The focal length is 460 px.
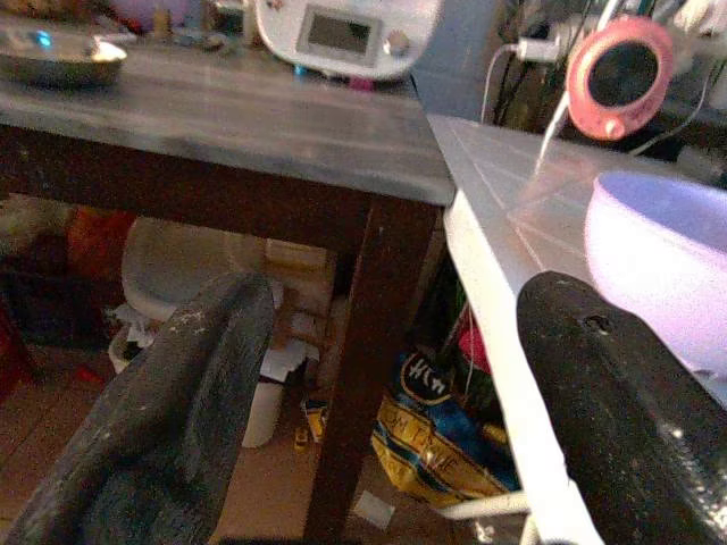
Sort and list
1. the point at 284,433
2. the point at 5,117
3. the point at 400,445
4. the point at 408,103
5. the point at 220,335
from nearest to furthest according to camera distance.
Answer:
1. the point at 220,335
2. the point at 5,117
3. the point at 408,103
4. the point at 400,445
5. the point at 284,433

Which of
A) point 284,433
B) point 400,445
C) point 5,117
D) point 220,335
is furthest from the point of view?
point 284,433

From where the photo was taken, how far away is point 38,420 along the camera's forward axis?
90.2cm

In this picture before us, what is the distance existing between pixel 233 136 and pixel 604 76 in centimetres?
52.9

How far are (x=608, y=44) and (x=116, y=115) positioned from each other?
0.603 metres

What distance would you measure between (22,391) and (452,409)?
880mm

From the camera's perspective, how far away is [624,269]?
0.201m

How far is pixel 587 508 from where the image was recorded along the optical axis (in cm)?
7.4

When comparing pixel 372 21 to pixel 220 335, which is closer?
pixel 220 335

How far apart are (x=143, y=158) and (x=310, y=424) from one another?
2.203ft

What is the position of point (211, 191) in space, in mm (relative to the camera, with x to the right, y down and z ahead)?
(-141, -74, 413)

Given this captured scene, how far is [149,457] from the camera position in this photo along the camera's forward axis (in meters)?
0.057

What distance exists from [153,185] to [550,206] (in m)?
0.351

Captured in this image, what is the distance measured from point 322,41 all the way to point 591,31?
409mm

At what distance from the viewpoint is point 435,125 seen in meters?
0.607

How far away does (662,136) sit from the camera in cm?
72.2

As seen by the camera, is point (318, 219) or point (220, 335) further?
point (318, 219)

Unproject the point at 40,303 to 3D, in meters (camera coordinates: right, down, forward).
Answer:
(-0.692, 0.062, 0.963)

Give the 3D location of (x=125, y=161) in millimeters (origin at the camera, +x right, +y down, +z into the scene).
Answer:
(-212, -98, 398)

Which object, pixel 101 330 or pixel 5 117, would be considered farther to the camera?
pixel 101 330

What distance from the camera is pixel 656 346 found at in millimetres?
70

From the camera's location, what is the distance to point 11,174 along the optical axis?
410 millimetres

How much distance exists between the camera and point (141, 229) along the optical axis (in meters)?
0.965
